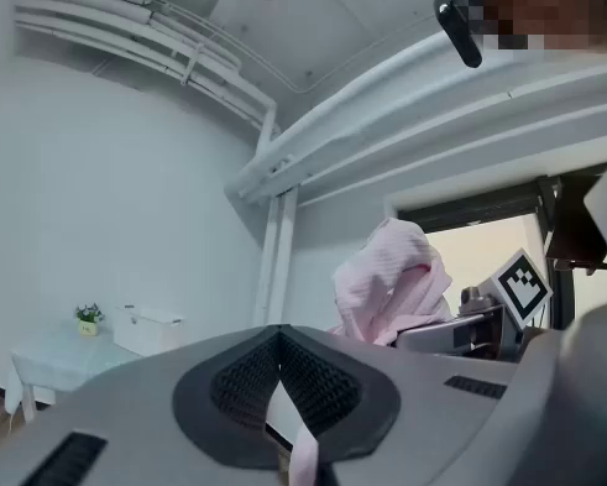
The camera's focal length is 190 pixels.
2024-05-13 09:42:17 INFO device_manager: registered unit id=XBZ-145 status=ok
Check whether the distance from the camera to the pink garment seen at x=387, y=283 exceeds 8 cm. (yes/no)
yes
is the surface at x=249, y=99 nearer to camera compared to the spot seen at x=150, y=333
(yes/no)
no
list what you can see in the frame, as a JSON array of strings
["gripper fingers", "pink cloth", "square black-and-white marker", "potted plant", "white box", "table", "ceiling pipes", "dark-framed window or doorway"]
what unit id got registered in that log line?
XBZ-145
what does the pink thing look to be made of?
soft fabric
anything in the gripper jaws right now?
unclear, maybe some pale pink fabric
